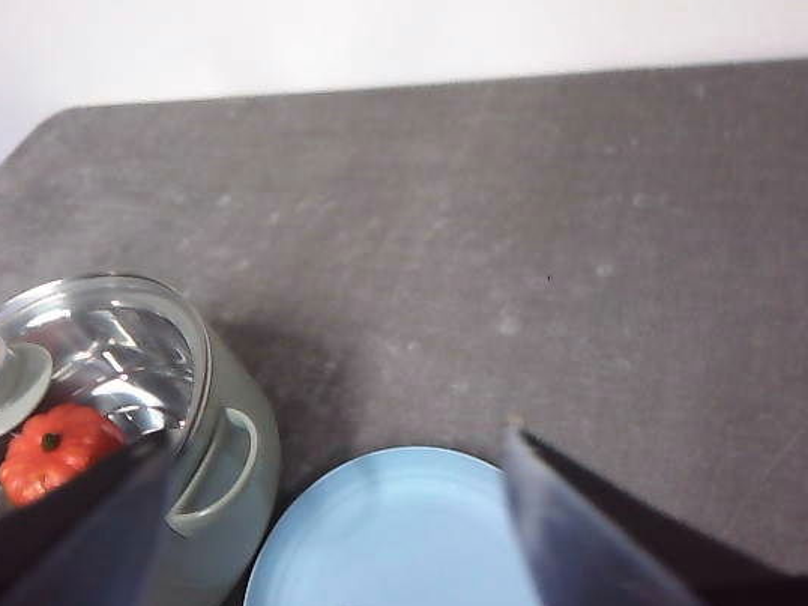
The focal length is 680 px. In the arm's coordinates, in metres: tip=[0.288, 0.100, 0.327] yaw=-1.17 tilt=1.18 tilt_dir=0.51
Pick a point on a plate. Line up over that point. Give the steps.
Plate: pixel (403, 554)
Where the gripper would land: below the picture
Offset right in the picture ~ -0.033 m
Offset up in the picture ~ 0.124 m
Picture right, in the arm's axes = (cos(yaw), sin(yaw)) = (cos(-1.17), sin(-1.17)) = (0.390, -0.921)
Picture up, in the arm's axes = (-sin(yaw), cos(yaw)) = (0.921, 0.390)
Move = offset right * picture right + offset up * picture up = -0.033 * (0.390, -0.921) + 0.124 * (0.921, 0.390) = (0.101, 0.079) m
Goal = tip + move = (0.288, 0.100) + (0.101, 0.079) = (0.389, 0.179) m
Distance to move = sqrt(0.101**2 + 0.079**2) = 0.128 m
Lined up before the move (within 0.02 m)? 0.128 >= 0.02, so no
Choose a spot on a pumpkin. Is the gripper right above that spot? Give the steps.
Pumpkin: pixel (56, 453)
Where the gripper would land: below the picture
Offset right in the picture ~ -0.237 m
Offset up in the picture ~ 0.169 m
Picture right, in the arm's axes = (cos(yaw), sin(yaw)) = (cos(-1.17), sin(-1.17)) = (0.390, -0.921)
Picture up, in the arm's axes = (-sin(yaw), cos(yaw)) = (0.921, 0.390)
Move = offset right * picture right + offset up * picture up = -0.237 * (0.390, -0.921) + 0.169 * (0.921, 0.390) = (0.063, 0.284) m
Goal = tip + move = (0.288, 0.100) + (0.063, 0.284) = (0.351, 0.384) m
Distance to move = sqrt(0.063**2 + 0.284**2) = 0.291 m
Lined up (within 0.02 m)? 0.291 >= 0.02, so no
